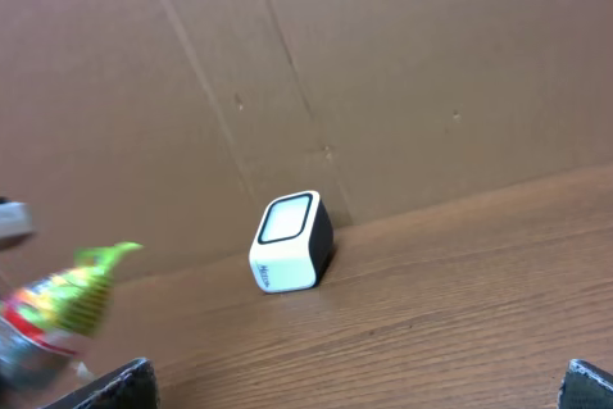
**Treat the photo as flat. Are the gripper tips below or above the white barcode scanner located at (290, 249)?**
In the photo, the gripper tips are below the white barcode scanner located at (290, 249).

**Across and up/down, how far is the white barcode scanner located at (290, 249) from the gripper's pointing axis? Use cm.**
You'd move 8 centimeters left and 17 centimeters down.

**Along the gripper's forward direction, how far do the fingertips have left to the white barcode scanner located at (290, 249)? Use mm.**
About 386 millimeters, forward only.

